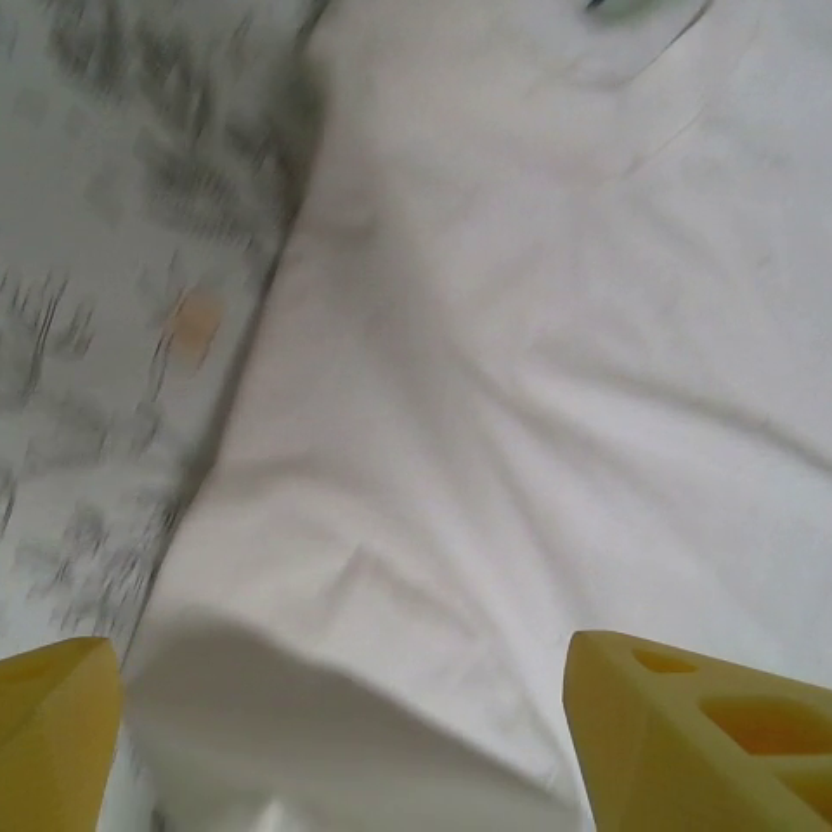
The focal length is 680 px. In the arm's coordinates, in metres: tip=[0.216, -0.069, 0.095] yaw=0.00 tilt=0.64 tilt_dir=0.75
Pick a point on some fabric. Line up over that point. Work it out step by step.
Fabric: at (560, 389)
Going straight down, the gripper lands at: (183, 550)
Error right in the image ≈ 0.124 m
Error up in the image ≈ 0.037 m
Image right, in the arm's axes = (cos(yaw), sin(yaw)) = (cos(0.00), sin(0.00)) = (1.000, 0.000)
Image up, in the arm's axes = (-sin(yaw), cos(yaw)) = (0.000, 1.000)
Move = error right × image right + error up × image up = 0.124 × (1.000, 0.000) + 0.037 × (0.000, 1.000) = (0.124, 0.037) m
Goal = tip + move = (0.216, -0.069) + (0.124, 0.037) = (0.340, -0.032) m
Distance to move = √(0.124² + 0.037²) = 0.129 m
Lined up to begin with (within 0.02 m)? 0.129 ≥ 0.02, so no
